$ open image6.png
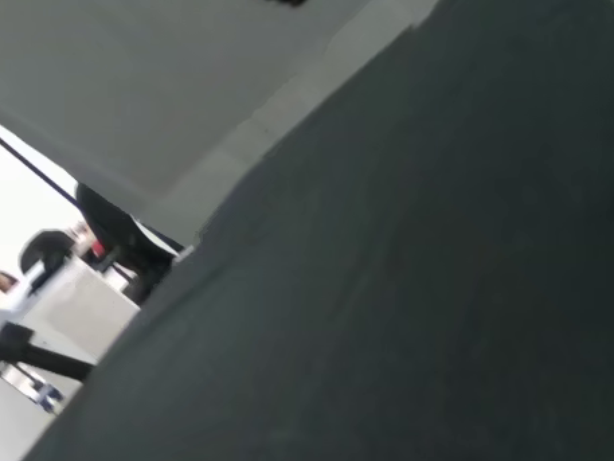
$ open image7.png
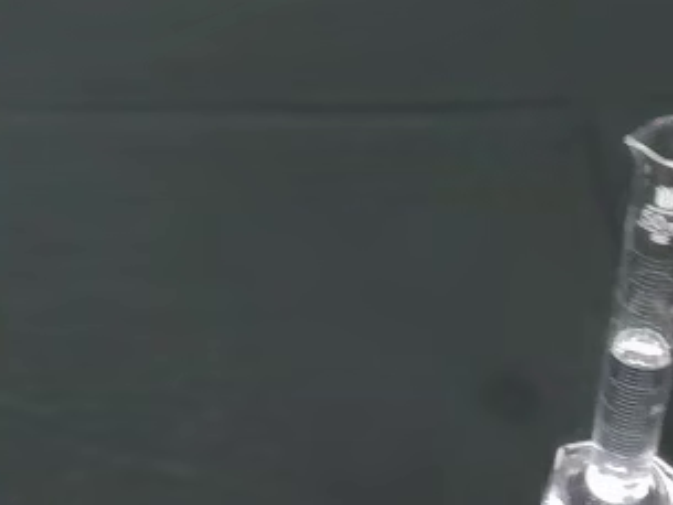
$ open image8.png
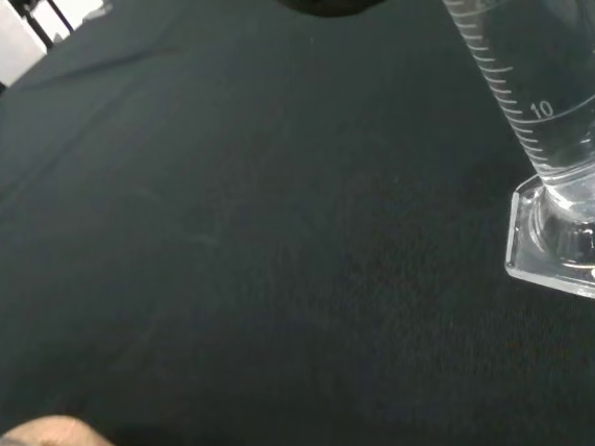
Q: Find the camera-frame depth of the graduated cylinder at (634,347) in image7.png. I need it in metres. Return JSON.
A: {"answer_m": 0.494}
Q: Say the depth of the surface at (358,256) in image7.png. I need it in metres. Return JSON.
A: {"answer_m": 0.687}
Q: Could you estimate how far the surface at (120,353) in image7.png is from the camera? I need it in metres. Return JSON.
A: {"answer_m": 0.644}
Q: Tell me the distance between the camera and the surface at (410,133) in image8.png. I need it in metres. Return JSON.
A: {"answer_m": 0.334}
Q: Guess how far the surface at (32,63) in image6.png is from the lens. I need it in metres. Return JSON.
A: {"answer_m": 1.467}
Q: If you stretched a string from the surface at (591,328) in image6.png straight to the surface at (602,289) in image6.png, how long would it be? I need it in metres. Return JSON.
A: {"answer_m": 0.013}
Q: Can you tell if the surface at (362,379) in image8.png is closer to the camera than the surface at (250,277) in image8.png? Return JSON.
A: {"answer": true}
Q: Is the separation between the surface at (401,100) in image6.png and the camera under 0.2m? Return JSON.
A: {"answer": false}
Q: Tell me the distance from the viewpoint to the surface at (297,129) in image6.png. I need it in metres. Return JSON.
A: {"answer_m": 0.907}
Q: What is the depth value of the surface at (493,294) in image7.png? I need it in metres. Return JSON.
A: {"answer_m": 0.665}
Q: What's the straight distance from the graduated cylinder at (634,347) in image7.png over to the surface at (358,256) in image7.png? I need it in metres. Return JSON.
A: {"answer_m": 0.220}
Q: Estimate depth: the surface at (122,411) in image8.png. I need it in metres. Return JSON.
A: {"answer_m": 0.276}
